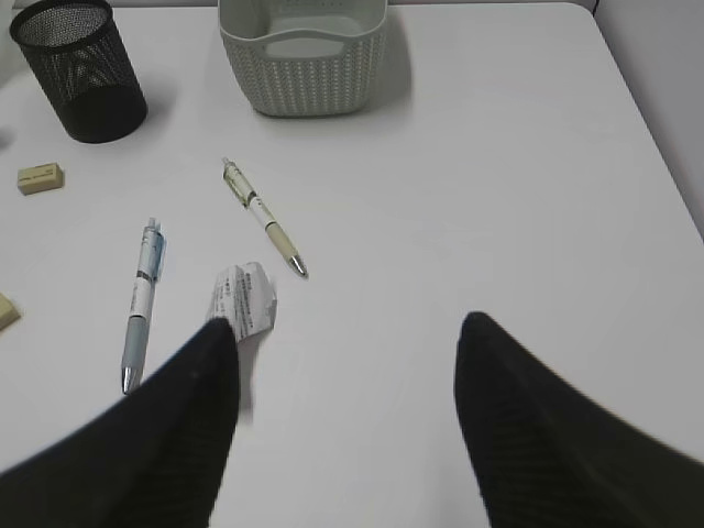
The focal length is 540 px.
[request] Does the basket at (303,56) lie beyond 9.1 inches of the camera?
a) Yes
b) No
[reply] a) Yes
[request] Could you estimate how far the paper at (244,298) is from the camera?
a) 14 inches
b) 24 inches
[reply] a) 14 inches
[request] Find the distance between the surface at (674,355) and the camera.
a) 14 inches
b) 27 inches
c) 8 inches
[reply] a) 14 inches
[request] How much is the distance from the pen holder at (80,68) to the paper at (244,298)?
a) 16 inches
b) 10 inches
[reply] b) 10 inches
[request] What's the depth to the surface at (407,272)?
a) 16 inches
b) 24 inches
[reply] a) 16 inches
